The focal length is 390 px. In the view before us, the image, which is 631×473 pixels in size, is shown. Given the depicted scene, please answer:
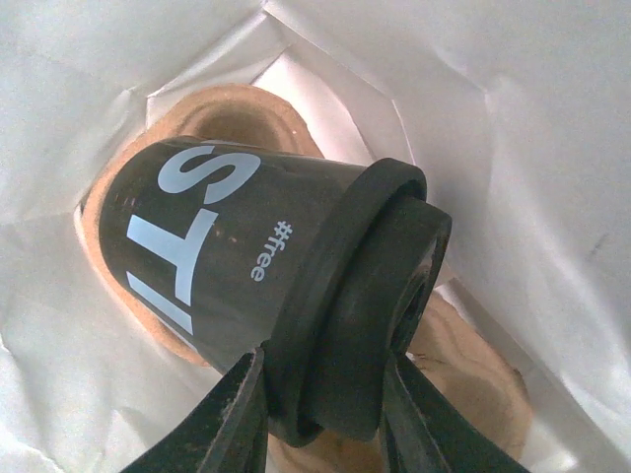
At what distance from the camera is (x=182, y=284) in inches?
4.06

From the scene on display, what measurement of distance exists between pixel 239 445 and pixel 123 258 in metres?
0.075

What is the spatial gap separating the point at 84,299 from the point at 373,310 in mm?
165

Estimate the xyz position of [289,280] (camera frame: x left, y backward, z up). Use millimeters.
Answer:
(5, -89, -10)

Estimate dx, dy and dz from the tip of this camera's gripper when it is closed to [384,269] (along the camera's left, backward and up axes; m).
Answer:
(-0.013, 0.011, 0.026)

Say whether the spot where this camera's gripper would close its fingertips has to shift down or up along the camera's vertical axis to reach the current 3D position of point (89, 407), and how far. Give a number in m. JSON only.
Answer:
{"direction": "down", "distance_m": 0.046}

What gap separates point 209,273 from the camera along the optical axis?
0.098 m

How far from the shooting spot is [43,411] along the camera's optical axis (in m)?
0.170

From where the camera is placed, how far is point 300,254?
0.090 metres

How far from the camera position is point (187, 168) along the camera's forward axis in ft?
0.380

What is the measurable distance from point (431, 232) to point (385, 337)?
1.06 inches

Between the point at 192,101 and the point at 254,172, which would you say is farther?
the point at 192,101

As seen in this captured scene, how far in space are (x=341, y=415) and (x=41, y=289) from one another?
0.166m

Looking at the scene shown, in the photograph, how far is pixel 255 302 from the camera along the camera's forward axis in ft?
0.300

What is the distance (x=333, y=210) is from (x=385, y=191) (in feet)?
0.042

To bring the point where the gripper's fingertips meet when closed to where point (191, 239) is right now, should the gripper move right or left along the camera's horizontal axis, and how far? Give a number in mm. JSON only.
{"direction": "left", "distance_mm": 35}

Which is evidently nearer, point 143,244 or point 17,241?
point 143,244

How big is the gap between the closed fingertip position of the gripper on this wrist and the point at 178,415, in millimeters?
131

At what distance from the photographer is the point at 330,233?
0.083m

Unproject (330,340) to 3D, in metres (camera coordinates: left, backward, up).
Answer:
(-0.004, -0.084, -0.022)

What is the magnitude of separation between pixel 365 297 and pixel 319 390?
2.4 centimetres

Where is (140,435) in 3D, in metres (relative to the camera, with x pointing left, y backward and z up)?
(0.082, -0.183, -0.094)

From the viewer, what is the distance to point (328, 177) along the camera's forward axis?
9.7 centimetres

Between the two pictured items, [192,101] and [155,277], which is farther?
[192,101]

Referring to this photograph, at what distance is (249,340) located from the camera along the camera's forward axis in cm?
9.3
